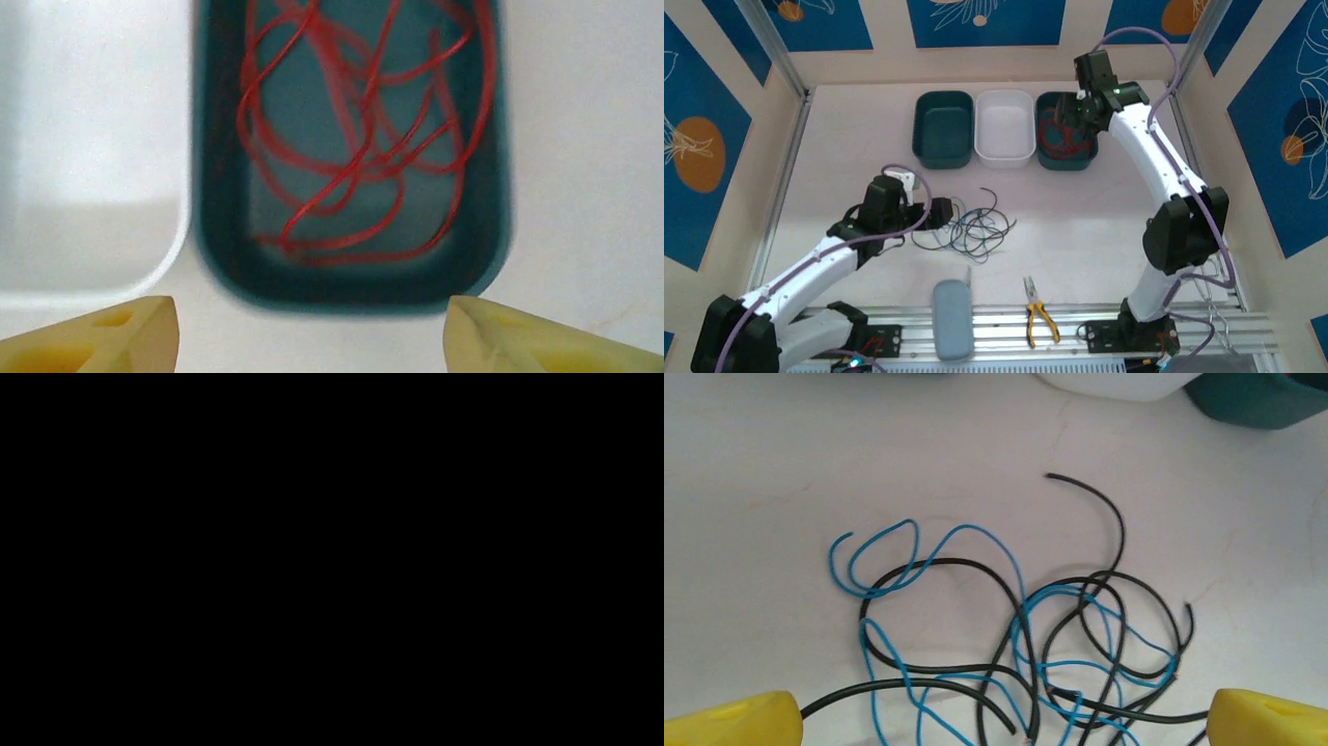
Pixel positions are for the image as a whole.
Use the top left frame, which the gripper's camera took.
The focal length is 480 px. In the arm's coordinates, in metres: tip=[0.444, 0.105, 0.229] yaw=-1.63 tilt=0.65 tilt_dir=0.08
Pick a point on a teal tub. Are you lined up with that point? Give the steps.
Teal tub: at (209, 103)
Spot straight below the gripper: (343, 262)
Error right in the picture ≈ -0.073 m
Error up in the picture ≈ 0.090 m
Picture right, in the arm's axes = (cos(yaw), sin(yaw)) = (cos(-1.63), sin(-1.63)) = (-0.059, -0.998)
Picture up, in the arm's axes = (-sin(yaw), cos(yaw)) = (0.998, -0.059)
Move = error right × picture right + error up × picture up = -0.073 × (-0.059, -0.998) + 0.090 × (0.998, -0.059) = (0.094, 0.068) m
Target = tip + move = (0.444, 0.105) + (0.094, 0.068) = (0.538, 0.173) m
Distance to move = √(0.094² + 0.068²) = 0.116 m
Lined up (within 0.02 m)? 0.116 ≥ 0.02, so no
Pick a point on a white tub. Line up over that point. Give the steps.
White tub: at (56, 92)
Spot straight below the gripper: (343, 262)
Error right in the picture ≈ -0.205 m
Error up in the picture ≈ 0.117 m
Picture right, in the arm's axes = (cos(yaw), sin(yaw)) = (cos(-1.63), sin(-1.63)) = (-0.059, -0.998)
Picture up, in the arm's axes = (-sin(yaw), cos(yaw)) = (0.998, -0.059)
Move = error right × picture right + error up × picture up = -0.205 × (-0.059, -0.998) + 0.117 × (0.998, -0.059) = (0.129, 0.198) m
Target = tip + move = (0.444, 0.105) + (0.129, 0.198) = (0.573, 0.303) m
Distance to move = √(0.129² + 0.198²) = 0.236 m
Lined up to begin with (within 0.02 m)? 0.236 ≥ 0.02, so no
